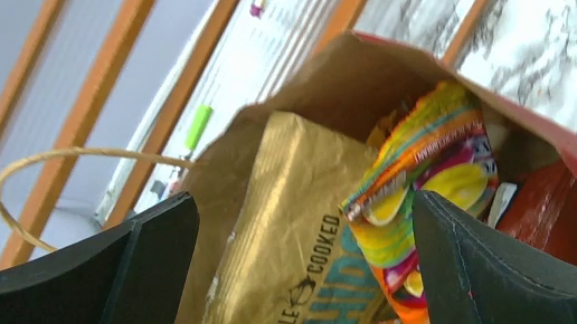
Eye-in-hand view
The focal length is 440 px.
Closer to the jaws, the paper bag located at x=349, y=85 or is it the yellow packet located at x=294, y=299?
the paper bag
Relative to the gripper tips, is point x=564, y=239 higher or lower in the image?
lower
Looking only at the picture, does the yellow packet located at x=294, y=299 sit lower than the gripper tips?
yes
